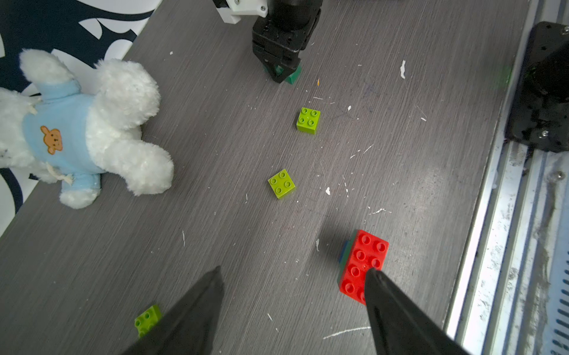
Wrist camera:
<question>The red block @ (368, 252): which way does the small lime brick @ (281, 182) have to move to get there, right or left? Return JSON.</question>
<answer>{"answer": "right"}</answer>
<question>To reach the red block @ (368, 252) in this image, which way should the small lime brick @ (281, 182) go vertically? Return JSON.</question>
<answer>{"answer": "down"}</answer>
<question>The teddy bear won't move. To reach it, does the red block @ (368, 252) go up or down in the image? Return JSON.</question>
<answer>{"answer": "up"}</answer>
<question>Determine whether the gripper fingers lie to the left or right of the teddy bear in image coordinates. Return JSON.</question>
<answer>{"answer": "right"}</answer>
